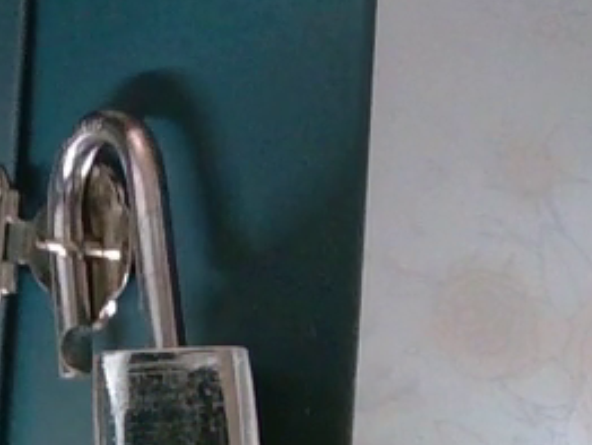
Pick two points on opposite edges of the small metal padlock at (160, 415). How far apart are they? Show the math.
Actual span ~ 1.4 cm
Endpoints: (95, 426), (253, 400)
Span in the image = sqrt((253 - 95)**2 + (426 - 400)**2) = 160 px
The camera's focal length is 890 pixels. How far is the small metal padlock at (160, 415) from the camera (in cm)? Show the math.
Depth = focal length * actual span / span in the image = 890 * 1.4 / 160 = 7.8 cm
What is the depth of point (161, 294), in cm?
9.7
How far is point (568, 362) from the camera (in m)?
0.142
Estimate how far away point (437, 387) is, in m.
0.112
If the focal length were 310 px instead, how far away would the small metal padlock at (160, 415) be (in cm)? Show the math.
Depth = focal length * actual span / span in the image = 310 * 1.4 / 160 = 2.7 cm
